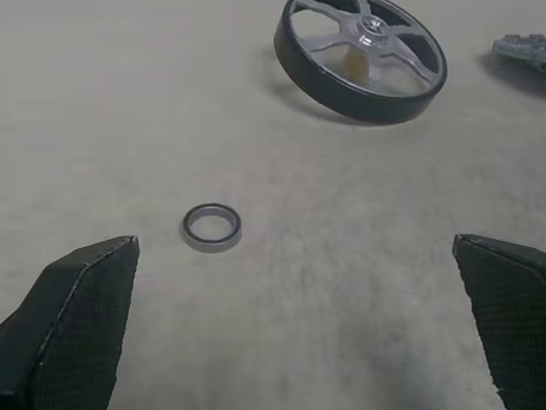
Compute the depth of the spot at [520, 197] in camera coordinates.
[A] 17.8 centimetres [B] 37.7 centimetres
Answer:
[A] 17.8 centimetres
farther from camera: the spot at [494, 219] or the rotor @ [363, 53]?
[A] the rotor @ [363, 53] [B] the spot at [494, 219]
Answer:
[A] the rotor @ [363, 53]
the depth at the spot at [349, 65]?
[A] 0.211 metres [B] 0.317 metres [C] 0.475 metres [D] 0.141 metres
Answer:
[A] 0.211 metres
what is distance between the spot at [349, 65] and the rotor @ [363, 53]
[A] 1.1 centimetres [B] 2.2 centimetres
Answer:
[A] 1.1 centimetres
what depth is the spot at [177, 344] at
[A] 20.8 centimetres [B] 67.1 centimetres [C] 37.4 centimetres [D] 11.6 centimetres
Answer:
[D] 11.6 centimetres
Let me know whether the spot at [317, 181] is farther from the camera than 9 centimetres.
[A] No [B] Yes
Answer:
[B] Yes
